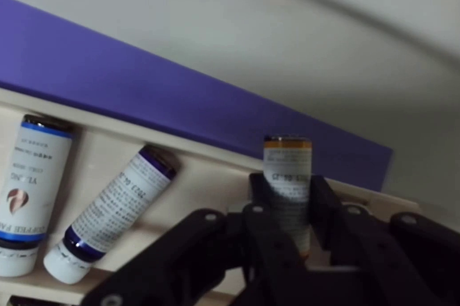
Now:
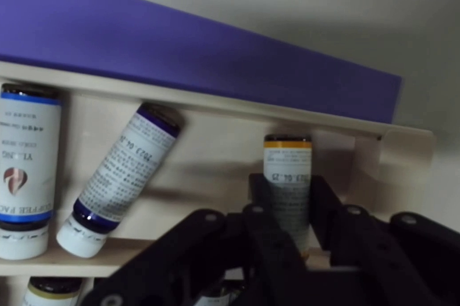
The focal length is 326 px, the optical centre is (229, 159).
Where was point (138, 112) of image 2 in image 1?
[140, 152]
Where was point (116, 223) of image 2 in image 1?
[102, 253]
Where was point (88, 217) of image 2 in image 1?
[77, 244]
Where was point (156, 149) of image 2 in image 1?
[151, 188]
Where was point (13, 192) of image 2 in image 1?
[12, 211]
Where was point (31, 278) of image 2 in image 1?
[12, 297]
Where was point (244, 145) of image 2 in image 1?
[234, 195]
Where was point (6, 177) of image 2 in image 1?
[10, 197]
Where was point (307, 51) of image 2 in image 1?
[303, 116]
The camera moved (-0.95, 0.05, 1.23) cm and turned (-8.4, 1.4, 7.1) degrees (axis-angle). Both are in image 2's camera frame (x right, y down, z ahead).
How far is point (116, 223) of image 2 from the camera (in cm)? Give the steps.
In image 1: (102, 253)
Lens distortion: small
With the camera's turn undone = (102, 253) rotated by (8.4, -1.4, -7.1) degrees = (107, 219)
Shift in x = 107 - 116 = -9 px, too small to triangulate
Estimated depth ~ 16.0 cm
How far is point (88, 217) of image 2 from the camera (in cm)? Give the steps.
In image 1: (77, 244)
Lens distortion: small
With the camera's turn undone = (77, 244) rotated by (8.4, -1.4, -7.1) degrees = (81, 213)
Shift in x = 81 - 88 = -7 px, too small to triangulate
Estimated depth ~ 15.3 cm
